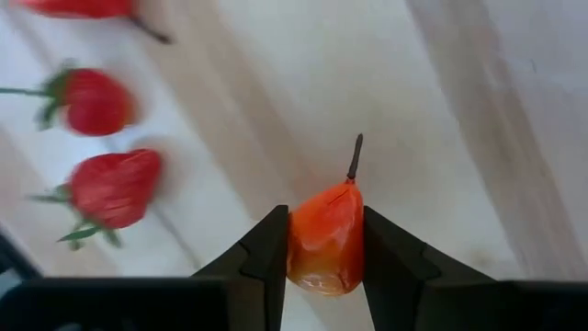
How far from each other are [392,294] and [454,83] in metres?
0.070

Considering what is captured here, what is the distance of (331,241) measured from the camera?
0.090m

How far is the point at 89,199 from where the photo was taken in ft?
0.358

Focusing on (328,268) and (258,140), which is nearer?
(328,268)

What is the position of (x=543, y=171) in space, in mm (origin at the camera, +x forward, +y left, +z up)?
(102, -86, -1)

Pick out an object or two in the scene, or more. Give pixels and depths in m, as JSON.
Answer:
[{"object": "small orange-red stemmed toy fruit", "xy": [327, 236], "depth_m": 0.090}]

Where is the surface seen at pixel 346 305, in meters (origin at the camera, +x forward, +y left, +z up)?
(0.140, -0.025, -0.065)

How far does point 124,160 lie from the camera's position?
4.62 inches

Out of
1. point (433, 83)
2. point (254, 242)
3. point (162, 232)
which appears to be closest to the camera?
point (254, 242)

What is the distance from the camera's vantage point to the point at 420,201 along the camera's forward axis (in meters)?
0.115

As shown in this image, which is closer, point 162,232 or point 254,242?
point 254,242

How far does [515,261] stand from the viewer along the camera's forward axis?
11.6 centimetres

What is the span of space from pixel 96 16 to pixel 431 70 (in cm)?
11.3

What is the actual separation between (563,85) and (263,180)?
0.349 ft

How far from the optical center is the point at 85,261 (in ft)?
0.539

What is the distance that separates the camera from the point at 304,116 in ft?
0.365

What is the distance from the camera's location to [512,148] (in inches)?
4.00
